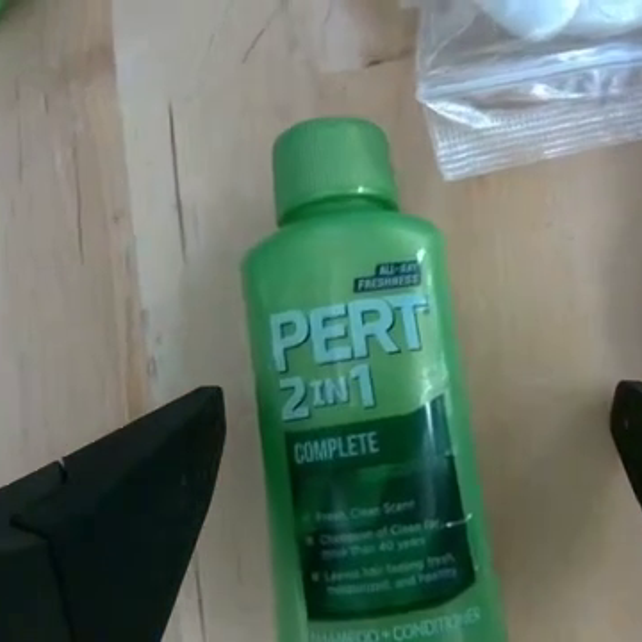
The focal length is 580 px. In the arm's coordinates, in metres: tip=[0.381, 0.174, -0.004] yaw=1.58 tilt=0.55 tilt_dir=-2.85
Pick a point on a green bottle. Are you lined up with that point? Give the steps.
Green bottle: pixel (366, 402)
Going straight down, the gripper lands at: (433, 415)
Gap right in the picture ≈ -0.008 m
Gap up in the picture ≈ 0.002 m
Picture right, in the arm's axes = (cos(yaw), sin(yaw)) = (cos(1.58), sin(1.58)) = (-0.009, 1.000)
Picture up, in the arm's axes = (-sin(yaw), cos(yaw)) = (-1.000, -0.009)
Move = gap right × picture right + gap up × picture up = -0.008 × (-0.009, 1.000) + 0.002 × (-1.000, -0.009) = (-0.002, -0.008) m
Target = tip + move = (0.381, 0.174) + (-0.002, -0.008) = (0.379, 0.166) m
Length of the move = √((-0.002)² + (-0.008)²) = 0.008 m
Lined up (within 0.02 m)? 0.008 < 0.02, so yes
